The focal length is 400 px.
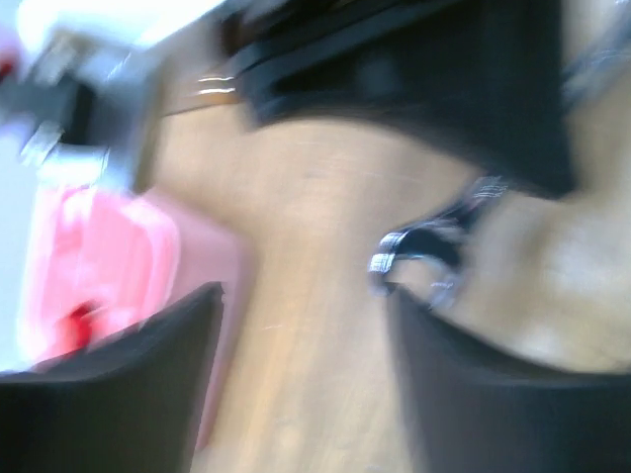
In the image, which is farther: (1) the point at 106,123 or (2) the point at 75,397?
(1) the point at 106,123

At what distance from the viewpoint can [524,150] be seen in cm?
13.6

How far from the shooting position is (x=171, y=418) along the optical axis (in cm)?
9.8

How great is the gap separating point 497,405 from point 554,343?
161mm

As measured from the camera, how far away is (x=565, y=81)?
0.434 feet

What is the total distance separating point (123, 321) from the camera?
0.382 meters

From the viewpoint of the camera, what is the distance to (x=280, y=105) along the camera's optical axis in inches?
4.13

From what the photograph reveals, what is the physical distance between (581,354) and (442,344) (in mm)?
139

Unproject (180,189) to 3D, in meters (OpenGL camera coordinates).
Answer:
(-0.145, 0.050, -0.427)

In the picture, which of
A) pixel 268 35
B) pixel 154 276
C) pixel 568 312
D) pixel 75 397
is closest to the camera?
pixel 75 397

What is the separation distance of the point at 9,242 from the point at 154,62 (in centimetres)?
58.2

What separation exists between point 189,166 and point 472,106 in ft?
1.142

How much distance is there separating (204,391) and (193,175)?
322 millimetres

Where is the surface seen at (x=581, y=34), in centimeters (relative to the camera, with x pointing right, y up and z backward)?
(13.1, 9.9, -19.2)

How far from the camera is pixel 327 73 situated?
10.5 centimetres

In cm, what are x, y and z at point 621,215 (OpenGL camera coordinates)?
(13.8, 0.9, -17.5)

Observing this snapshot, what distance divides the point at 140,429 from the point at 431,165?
20.7 centimetres

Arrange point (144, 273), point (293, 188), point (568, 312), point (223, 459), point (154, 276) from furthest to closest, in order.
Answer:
1. point (144, 273)
2. point (223, 459)
3. point (293, 188)
4. point (154, 276)
5. point (568, 312)

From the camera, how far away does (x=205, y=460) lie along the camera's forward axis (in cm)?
36.2

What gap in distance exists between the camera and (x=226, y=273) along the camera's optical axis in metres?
0.325

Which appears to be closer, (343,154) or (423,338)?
(423,338)

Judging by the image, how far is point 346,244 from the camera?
0.905ft

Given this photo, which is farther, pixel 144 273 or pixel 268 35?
pixel 144 273
